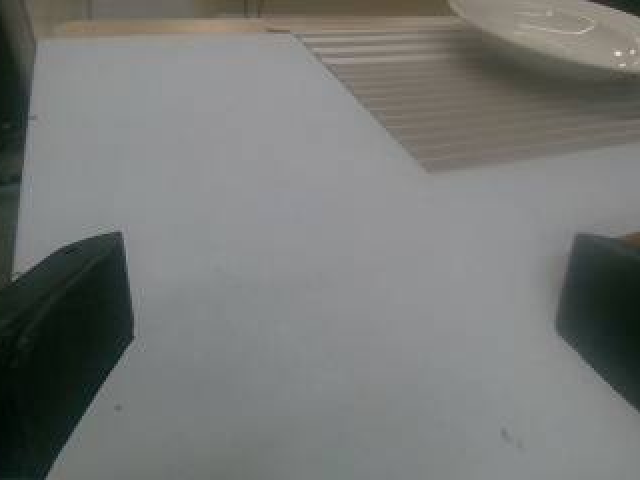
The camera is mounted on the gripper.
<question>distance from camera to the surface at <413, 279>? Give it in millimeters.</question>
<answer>It's 198 millimeters away.</answer>
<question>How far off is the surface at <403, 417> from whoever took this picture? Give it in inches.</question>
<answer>The camera is 6.0 inches from the surface at <403, 417>.</answer>
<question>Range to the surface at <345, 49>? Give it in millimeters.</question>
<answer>Roughly 382 millimeters.</answer>
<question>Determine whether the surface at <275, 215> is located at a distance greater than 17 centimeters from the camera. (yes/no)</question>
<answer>Yes</answer>
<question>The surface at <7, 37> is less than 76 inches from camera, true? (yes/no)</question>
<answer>Yes</answer>
